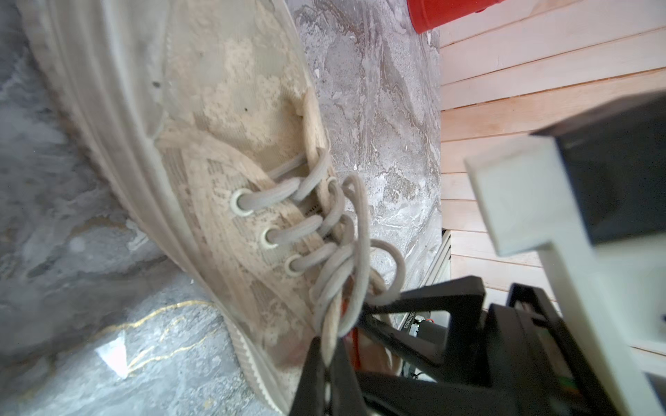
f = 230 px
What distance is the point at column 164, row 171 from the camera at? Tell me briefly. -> The depth is 7.8cm.
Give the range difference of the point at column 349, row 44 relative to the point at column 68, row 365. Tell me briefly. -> The point at column 349, row 44 sits 12.2cm further back.
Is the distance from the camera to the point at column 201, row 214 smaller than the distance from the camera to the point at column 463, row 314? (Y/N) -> Y
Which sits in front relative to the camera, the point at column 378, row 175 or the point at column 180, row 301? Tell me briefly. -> Going with the point at column 180, row 301.
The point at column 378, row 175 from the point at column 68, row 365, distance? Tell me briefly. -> I get 25.7cm.
